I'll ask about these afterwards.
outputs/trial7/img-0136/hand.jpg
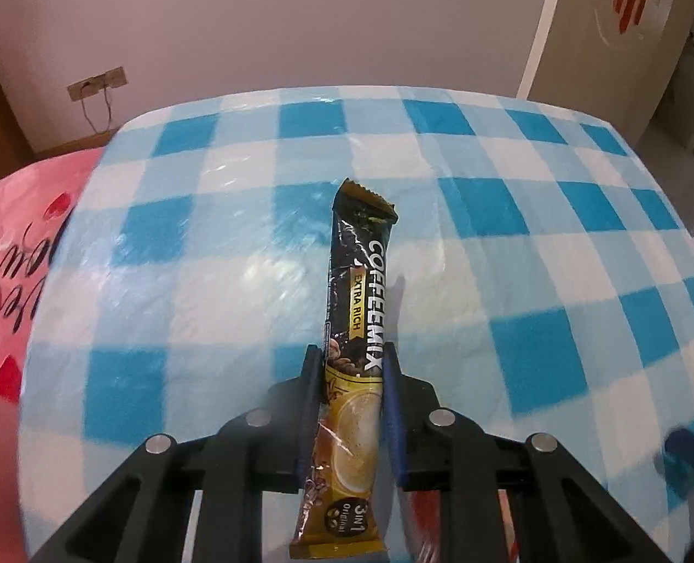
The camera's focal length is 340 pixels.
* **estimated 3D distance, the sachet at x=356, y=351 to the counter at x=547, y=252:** 6.2 in
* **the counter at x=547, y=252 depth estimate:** 7.7 in
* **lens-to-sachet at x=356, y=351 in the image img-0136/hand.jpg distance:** 4.6 in
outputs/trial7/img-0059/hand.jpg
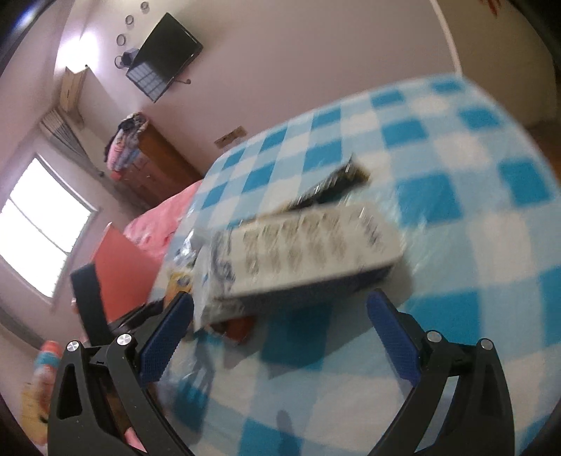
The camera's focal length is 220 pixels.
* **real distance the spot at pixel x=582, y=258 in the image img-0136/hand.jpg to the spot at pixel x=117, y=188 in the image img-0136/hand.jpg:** 14.0 in
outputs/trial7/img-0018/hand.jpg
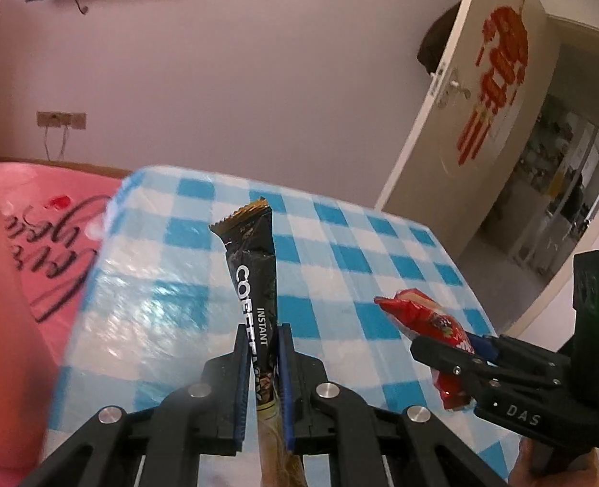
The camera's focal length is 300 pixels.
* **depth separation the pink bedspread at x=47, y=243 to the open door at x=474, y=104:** 28.5 in
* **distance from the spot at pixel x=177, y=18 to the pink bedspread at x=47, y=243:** 46.6 in
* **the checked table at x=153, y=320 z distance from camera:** 9.1 in
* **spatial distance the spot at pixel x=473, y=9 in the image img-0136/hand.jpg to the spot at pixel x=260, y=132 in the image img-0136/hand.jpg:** 47.4 in
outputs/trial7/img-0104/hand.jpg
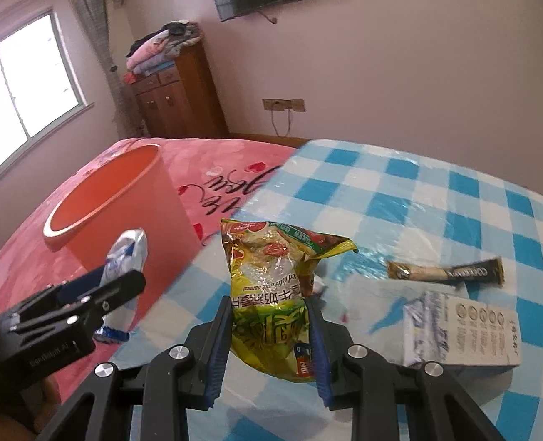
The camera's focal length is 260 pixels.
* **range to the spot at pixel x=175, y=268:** 13.6 in
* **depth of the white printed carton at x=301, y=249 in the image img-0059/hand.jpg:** 5.5 in
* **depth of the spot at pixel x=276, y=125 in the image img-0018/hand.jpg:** 53.9 in
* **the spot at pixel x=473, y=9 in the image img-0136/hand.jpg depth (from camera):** 34.3 in
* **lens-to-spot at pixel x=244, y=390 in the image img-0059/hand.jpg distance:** 5.9 in
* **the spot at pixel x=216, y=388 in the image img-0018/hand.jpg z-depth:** 3.1 in
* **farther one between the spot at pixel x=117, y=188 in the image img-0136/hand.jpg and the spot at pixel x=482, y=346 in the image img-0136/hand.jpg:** the spot at pixel x=117, y=188 in the image img-0136/hand.jpg
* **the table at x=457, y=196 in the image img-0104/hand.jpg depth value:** 12.3 in
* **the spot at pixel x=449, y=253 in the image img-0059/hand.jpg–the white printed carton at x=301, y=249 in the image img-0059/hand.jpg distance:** 4.4 in
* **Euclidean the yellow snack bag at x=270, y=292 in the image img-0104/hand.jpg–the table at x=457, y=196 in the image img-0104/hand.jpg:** 14.0 in
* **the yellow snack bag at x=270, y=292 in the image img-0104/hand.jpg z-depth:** 4.3 in
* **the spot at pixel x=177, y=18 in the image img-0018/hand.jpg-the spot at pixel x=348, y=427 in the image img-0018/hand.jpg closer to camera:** the spot at pixel x=348, y=427 in the image img-0018/hand.jpg
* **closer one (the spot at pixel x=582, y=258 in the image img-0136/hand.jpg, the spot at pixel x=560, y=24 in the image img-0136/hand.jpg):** the spot at pixel x=582, y=258 in the image img-0136/hand.jpg
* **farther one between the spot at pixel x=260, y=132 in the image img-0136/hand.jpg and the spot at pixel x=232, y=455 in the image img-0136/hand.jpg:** the spot at pixel x=260, y=132 in the image img-0136/hand.jpg
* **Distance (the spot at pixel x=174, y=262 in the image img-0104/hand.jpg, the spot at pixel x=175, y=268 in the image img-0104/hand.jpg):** 0.3 in
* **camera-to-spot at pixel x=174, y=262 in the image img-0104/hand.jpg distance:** 13.6 in
